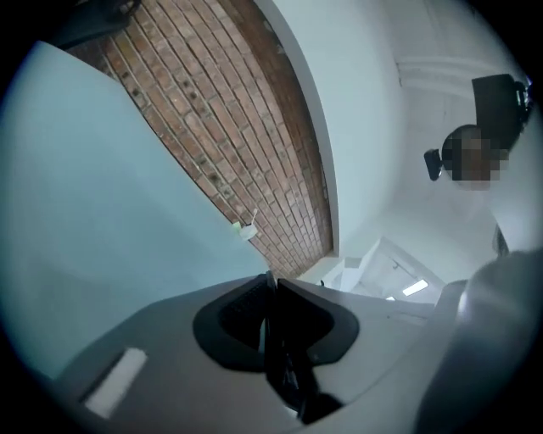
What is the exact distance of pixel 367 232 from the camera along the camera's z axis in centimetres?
150.2

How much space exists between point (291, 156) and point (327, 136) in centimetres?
22.4

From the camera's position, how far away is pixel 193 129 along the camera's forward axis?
1.361 feet

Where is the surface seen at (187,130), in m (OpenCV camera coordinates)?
(-0.337, -0.345, 0.405)

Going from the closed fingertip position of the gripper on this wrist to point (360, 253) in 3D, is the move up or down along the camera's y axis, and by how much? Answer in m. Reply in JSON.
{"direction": "down", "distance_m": 0.423}

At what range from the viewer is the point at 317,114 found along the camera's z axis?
519 mm

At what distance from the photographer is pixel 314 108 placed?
1.663 feet

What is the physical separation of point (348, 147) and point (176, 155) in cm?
89.9

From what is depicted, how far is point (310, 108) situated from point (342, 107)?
0.17 meters

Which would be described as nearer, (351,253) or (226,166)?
(226,166)

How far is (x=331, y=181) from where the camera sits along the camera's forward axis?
796mm

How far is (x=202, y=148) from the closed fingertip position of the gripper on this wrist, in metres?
0.58

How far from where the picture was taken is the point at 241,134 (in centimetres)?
51.7

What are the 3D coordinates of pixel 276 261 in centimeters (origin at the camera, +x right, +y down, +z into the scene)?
(4.6, 41.1, 110.8)

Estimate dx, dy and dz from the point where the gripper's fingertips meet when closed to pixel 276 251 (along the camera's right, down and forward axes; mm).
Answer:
(34, 241, 922)

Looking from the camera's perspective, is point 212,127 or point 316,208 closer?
point 212,127

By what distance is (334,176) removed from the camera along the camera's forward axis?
73.7cm

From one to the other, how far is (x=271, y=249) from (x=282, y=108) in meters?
0.93

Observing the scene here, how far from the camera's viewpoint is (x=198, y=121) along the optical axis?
0.41m

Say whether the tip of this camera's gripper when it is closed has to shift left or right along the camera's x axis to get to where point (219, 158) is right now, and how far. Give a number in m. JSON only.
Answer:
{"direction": "left", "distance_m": 0.239}

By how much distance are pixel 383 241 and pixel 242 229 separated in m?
1.94

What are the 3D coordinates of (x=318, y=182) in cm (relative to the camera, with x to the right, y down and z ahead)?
(34.3, -23.9, 88.0)

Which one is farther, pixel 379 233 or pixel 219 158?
pixel 379 233

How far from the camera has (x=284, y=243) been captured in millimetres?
1037

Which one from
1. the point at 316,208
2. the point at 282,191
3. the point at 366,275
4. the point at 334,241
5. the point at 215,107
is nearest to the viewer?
the point at 215,107

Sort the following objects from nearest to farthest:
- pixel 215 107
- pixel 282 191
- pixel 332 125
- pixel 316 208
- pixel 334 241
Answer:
1. pixel 215 107
2. pixel 332 125
3. pixel 282 191
4. pixel 316 208
5. pixel 334 241

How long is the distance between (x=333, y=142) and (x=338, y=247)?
1.16 metres
